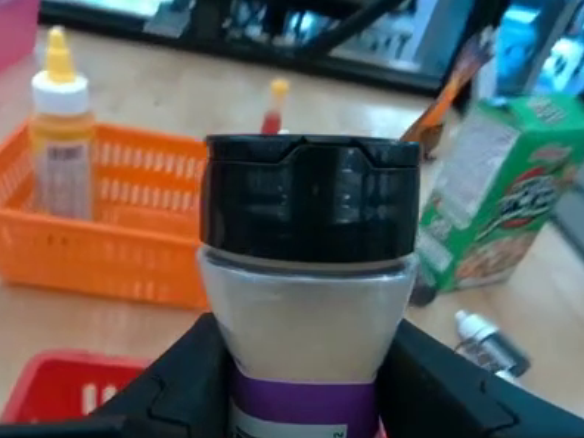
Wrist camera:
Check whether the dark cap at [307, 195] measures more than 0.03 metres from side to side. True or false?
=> false
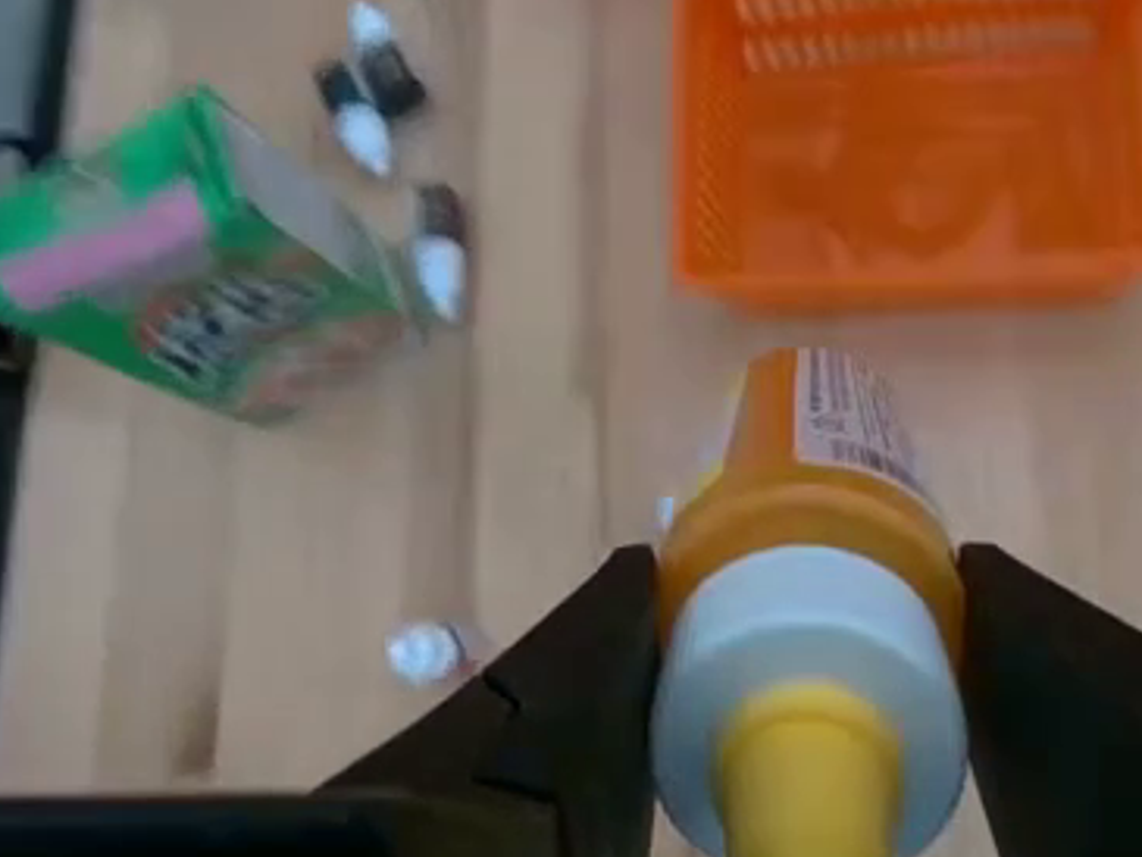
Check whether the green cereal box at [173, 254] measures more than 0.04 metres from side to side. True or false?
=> true
